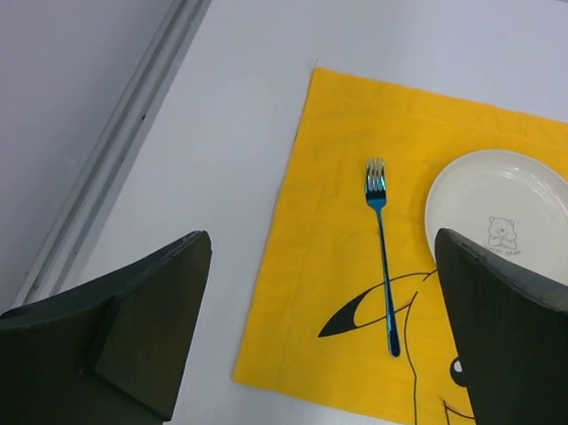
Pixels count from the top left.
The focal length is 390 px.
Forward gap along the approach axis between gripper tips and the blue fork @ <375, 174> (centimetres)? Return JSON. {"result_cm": 22.9}
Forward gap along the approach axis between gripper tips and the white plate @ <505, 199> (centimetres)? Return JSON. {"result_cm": 21.0}
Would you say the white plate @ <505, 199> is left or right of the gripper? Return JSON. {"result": "right"}
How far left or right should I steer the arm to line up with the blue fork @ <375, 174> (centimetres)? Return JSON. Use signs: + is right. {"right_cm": 6.3}
